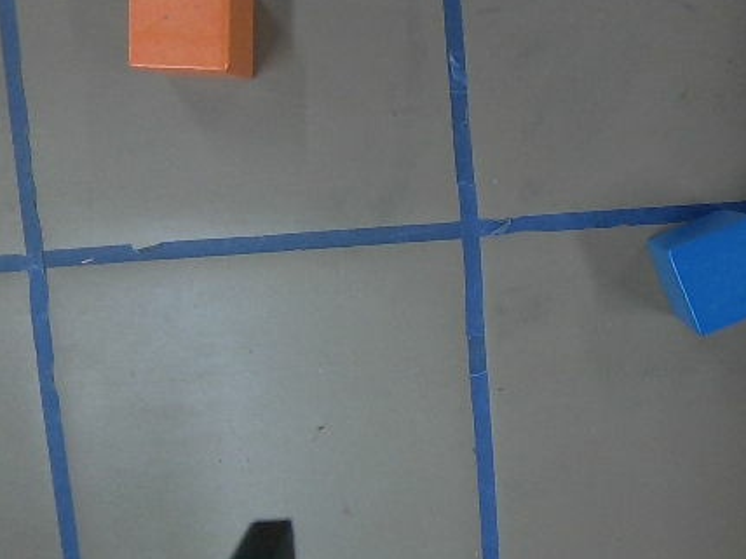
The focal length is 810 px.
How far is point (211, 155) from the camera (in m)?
0.451
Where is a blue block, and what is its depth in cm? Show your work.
Pixel: (713, 263)
Opposite edges: (697, 219), (737, 321)
Size in pixels = sqrt((737 - 697)**2 + (321 - 219)**2) = 110 px
Physical size ~ 5.8 cm
Depth = focal length * physical size / size in pixels = 810 * 5.8 / 110 = 42.7 cm
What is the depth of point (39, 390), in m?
0.464
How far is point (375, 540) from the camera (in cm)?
47.7
